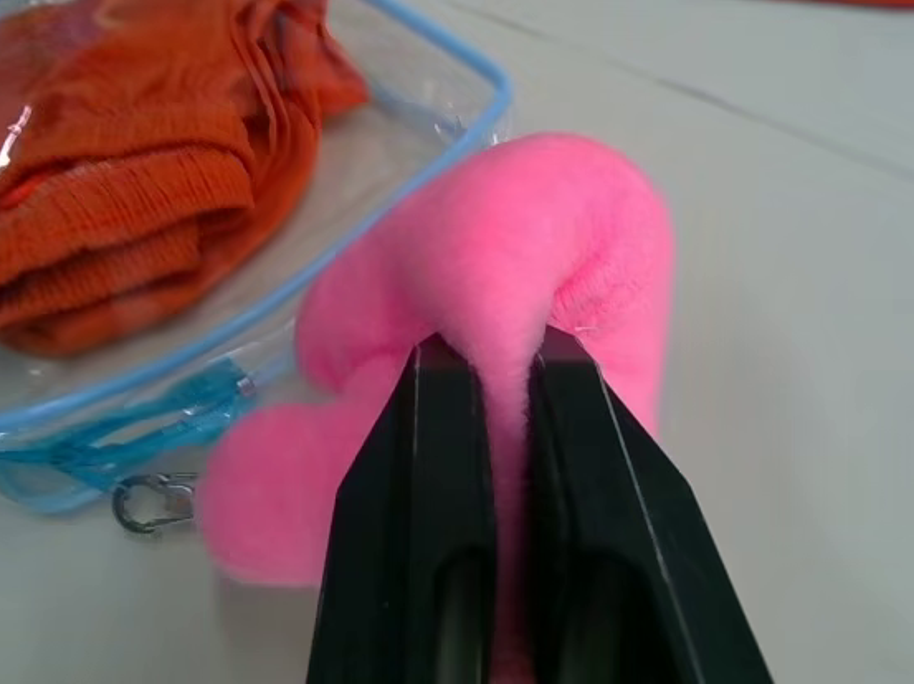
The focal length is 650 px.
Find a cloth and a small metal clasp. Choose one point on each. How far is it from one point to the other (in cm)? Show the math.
Cloth: at (116, 139), depth: about 19.2 cm
Small metal clasp: at (164, 486), depth: about 17.0 cm
Gap in the image plane: about 9.9 cm
Depth gap = 19.2 - 17.0 = 2.2 cm
Distance = sqrt(gap in the image plane^2 + depth gap^2) = sqrt(9.9^2 + 2.2^2) = 10.1 cm
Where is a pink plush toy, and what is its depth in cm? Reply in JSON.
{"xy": [546, 230], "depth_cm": 8.8}
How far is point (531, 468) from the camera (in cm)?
6.9
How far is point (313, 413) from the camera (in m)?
0.109
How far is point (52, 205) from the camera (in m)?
0.181
